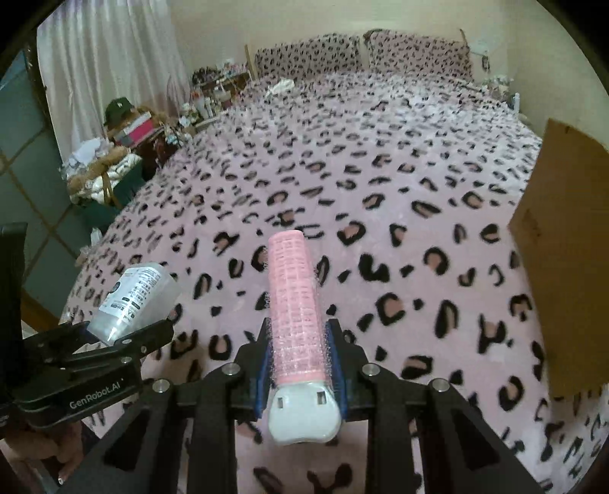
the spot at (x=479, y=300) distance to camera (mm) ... 183
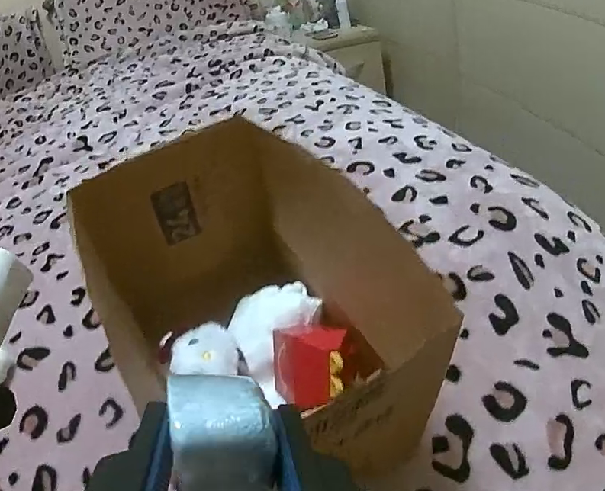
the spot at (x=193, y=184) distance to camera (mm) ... 347
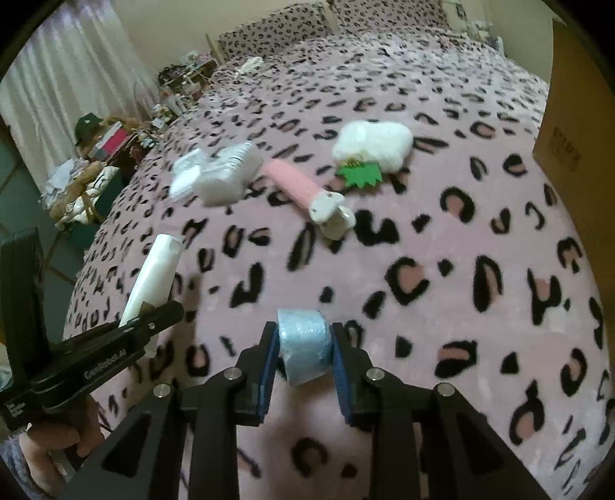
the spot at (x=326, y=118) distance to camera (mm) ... 284
